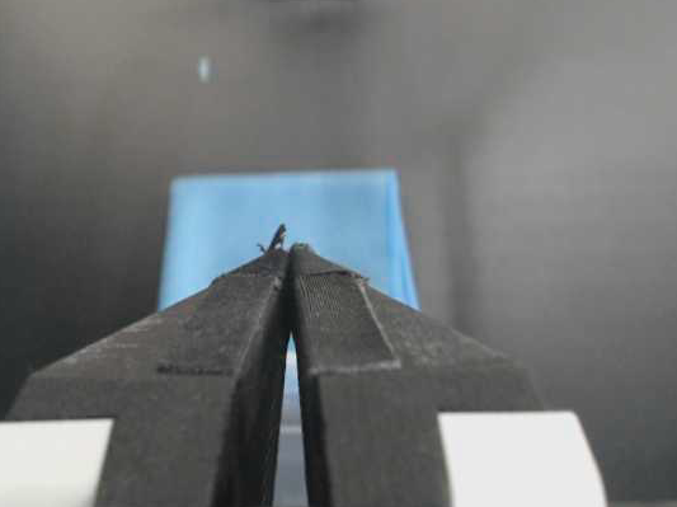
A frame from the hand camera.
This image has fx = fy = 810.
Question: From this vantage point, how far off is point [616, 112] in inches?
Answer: That's 23.6 inches.

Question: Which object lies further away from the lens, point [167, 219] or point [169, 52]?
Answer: My answer is point [169, 52].

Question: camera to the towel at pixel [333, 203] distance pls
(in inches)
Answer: Looks like 20.8 inches.

